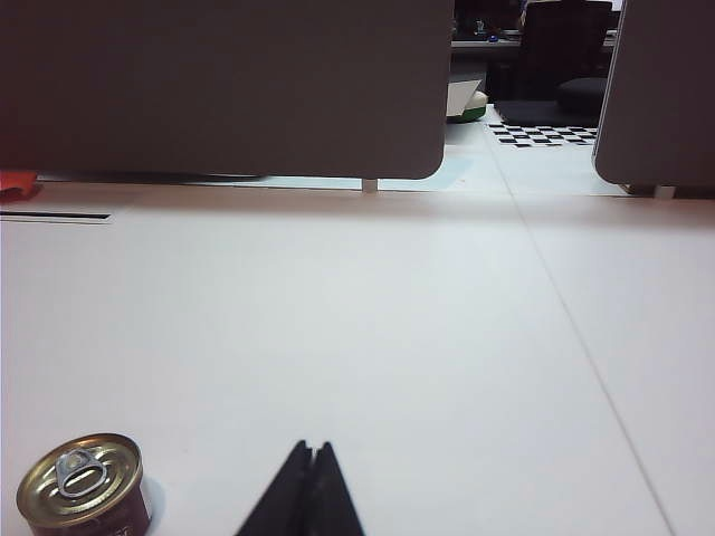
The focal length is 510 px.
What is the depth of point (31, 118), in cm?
72.8
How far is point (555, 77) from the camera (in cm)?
300.1
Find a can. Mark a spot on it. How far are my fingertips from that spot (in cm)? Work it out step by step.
Where the fingertips would meet: pixel (316, 464), depth ≈ 9.6 cm
Can: pixel (83, 490), depth ≈ 23.9 cm
Ahead = object depth - fingertip depth = 23.9 - 9.6 = 14.3 cm
Right of the fingertips ≈ -12.3 cm
Down from the fingertips ≈ 6.8 cm
Distance = √(ahead² + right² + down²) = √(14.3² + (-12.3)² + 6.8²) = 20.1 cm
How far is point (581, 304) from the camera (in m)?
0.456
